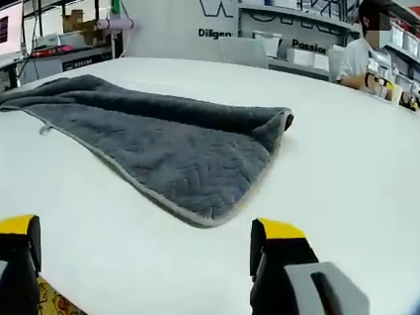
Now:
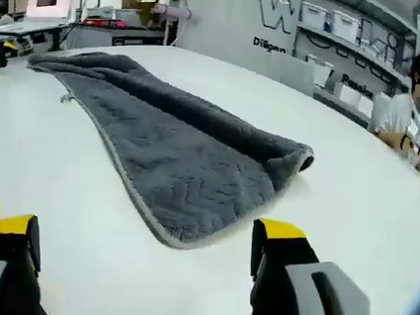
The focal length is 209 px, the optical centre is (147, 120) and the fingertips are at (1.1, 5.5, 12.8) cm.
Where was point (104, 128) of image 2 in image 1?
[94, 146]
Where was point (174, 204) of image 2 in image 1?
[192, 190]
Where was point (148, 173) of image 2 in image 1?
[157, 172]
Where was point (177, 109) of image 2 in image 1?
[157, 110]
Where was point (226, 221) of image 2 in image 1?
[243, 189]
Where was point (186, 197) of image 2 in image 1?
[200, 180]
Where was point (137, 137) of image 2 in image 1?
[131, 144]
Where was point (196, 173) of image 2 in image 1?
[199, 159]
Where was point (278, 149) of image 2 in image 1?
[259, 118]
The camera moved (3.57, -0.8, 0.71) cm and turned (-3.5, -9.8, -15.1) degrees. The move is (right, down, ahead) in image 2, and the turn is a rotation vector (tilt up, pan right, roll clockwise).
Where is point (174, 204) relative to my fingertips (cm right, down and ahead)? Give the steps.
In image 1: (192, 190)
Lens distortion: small
With the camera's turn undone = (192, 190) rotated by (3.5, 9.8, 15.1) degrees = (210, 193)
Shift in x = 210 - 174 = 36 px
Pixels from centre = 210 - 147 = 63 px
Depth = (focal length × move right - pixels from centre × move ahead) / shift = (209 × 3.57 - 63 × 0.71) / 36 = (746.13 - 44.73) / 36 = 701.4 / 36 = 19.5 cm
Right of the camera ≈ 2.7 cm
Down from the camera ≈ 8.3 cm
From the fingertips = (right, down, depth) - fingertips = (2.7, 8.3, 19.5) - (1.1, 5.5, 12.8) = (1.6, 2.8, 6.7) cm
Between the fingers? no
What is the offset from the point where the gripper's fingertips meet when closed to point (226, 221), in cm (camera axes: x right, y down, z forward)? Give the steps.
In image 1: (243, 189)
Lens distortion: large, but it has little effect on this depth
With the camera's turn undone = (243, 189) rotated by (3.5, 9.8, 15.1) degrees = (265, 210)
Shift in x = 265 - 226 = 39 px
Pixels from centre = 265 - 147 = 118 px
Depth = (focal length × move right - pixels from centre × move ahead) / shift = (209 × 3.57 - 118 × 0.71) / 39 = (746.13 - 83.78) / 39 = 662.35 / 39 = 17.0 cm
Right of the camera ≈ 7.5 cm
Down from the camera ≈ 9.4 cm
From the fingertips = (right, down, depth) - fingertips = (7.5, 9.4, 17.0) - (1.1, 5.5, 12.8) = (6.4, 3.9, 4.2) cm
Between the fingers? no
